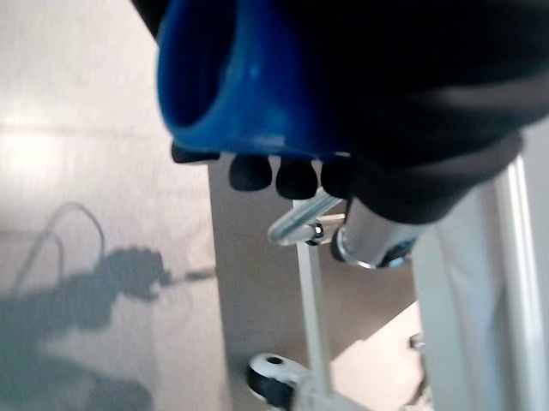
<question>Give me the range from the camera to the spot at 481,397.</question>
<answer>It's about 17 centimetres away.</answer>
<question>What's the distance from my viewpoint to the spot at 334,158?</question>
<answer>I'd say 8 centimetres.</answer>
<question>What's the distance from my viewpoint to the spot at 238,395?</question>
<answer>I'd estimate 54 centimetres.</answer>
